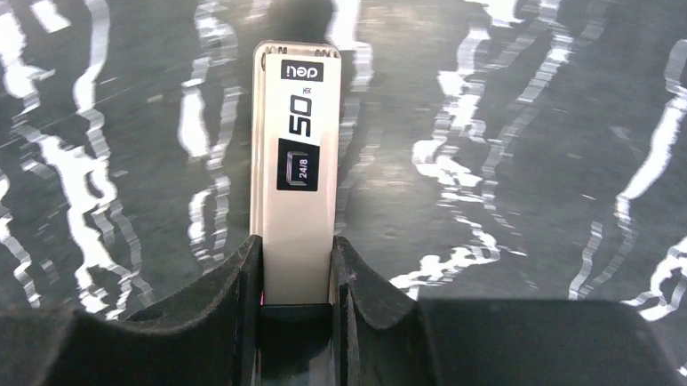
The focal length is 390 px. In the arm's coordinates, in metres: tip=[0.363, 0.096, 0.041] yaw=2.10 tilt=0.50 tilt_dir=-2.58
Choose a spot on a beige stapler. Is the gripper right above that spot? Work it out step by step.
Beige stapler: pixel (295, 168)
Where the gripper would land: (296, 244)
Error right in the image ≈ 0.000 m
Error up in the image ≈ 0.032 m
Image right, in the arm's axes = (cos(yaw), sin(yaw)) = (cos(2.10), sin(2.10)) = (-0.505, 0.863)
Image up, in the arm's axes = (-sin(yaw), cos(yaw)) = (-0.863, -0.505)
Move = error right × image right + error up × image up = 0.000 × (-0.505, 0.863) + 0.032 × (-0.863, -0.505) = (-0.028, -0.016) m
New position = tip + move = (0.363, 0.096) + (-0.028, -0.016) = (0.335, 0.080) m
Distance to move = √((-0.028)² + (-0.016)²) = 0.032 m
Lined up (within 0.02 m)? 0.032 ≥ 0.02, so no
